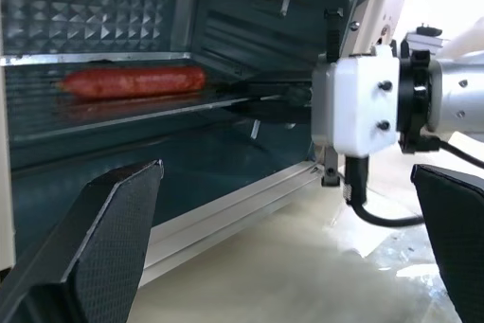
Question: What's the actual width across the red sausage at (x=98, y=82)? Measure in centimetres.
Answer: 2.1 centimetres

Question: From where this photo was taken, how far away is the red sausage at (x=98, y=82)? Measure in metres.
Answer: 0.260 metres

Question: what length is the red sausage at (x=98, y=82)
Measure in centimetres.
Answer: 10.7 centimetres

